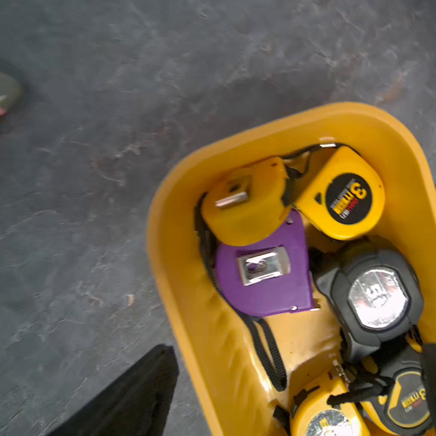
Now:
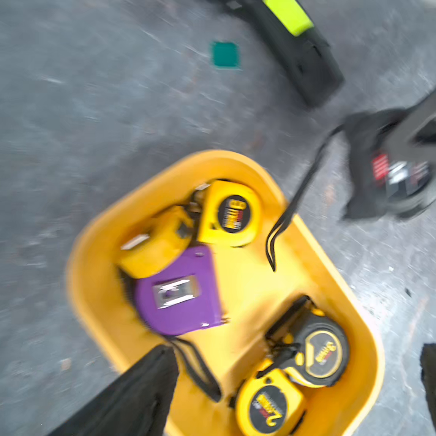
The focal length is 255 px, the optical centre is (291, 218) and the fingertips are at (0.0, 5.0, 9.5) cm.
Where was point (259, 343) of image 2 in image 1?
[328, 353]
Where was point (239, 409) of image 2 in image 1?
[296, 427]
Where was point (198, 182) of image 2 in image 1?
[322, 138]
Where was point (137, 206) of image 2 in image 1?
[243, 149]
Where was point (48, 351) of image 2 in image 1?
[115, 281]
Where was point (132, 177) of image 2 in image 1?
[236, 103]
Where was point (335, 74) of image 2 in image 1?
out of view
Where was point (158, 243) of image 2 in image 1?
[256, 209]
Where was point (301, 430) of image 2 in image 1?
out of view
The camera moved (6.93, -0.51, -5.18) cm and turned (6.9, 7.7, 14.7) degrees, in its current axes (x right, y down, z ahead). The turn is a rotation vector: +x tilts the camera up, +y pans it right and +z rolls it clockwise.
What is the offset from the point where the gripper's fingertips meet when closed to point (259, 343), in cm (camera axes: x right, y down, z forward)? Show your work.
In image 1: (328, 353)
Lens distortion: small
With the camera's turn undone = (328, 353) rotated by (-6.9, -7.7, -14.7) degrees = (334, 381)
Parallax in x = 334 − 259 = 75 px
Pixels from centre = 334 − 291 = 43 px
Depth = (focal length × move right − pixels from centre × move ahead) ÷ parallax = (255 × 6.93 − 43 × (-5.18)) ÷ 75 = (1767.15 − (-222.74)) ÷ 75 = 1989.89 ÷ 75 = 26.5 cm
Right of the camera ≈ -3.4 cm
Down from the camera ≈ 12.2 cm
From the fingertips = (right, down, depth) − fingertips = (-3.4, 12.2, 26.5) − (0.0, 5.0, 9.5) = (-3.4, 7.2, 17.0) cm
Between the fingers? no
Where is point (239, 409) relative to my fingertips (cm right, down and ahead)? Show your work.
In image 1: (296, 427)
Lens distortion: small
With the camera's turn undone = (296, 427) rotated by (-6.9, -7.7, -14.7) degrees = (324, 477)
Parallax in x = 324 − 239 = 85 px
Pixels from centre = 324 − 291 = 33 px
Depth = (focal length × move right − pixels from centre × move ahead) ÷ parallax = (255 × 6.93 − 33 × (-5.18)) ÷ 85 = (1767.15 − (-170.94)) ÷ 85 = 1938.09 ÷ 85 = 22.8 cm
Right of the camera ≈ -4.7 cm
Down from the camera ≈ 16.1 cm
From the fingertips = (right, down, depth) − fingertips = (-4.7, 16.1, 22.8) − (0.0, 5.0, 9.5) = (-4.7, 11.1, 13.3) cm
Between the fingers? no
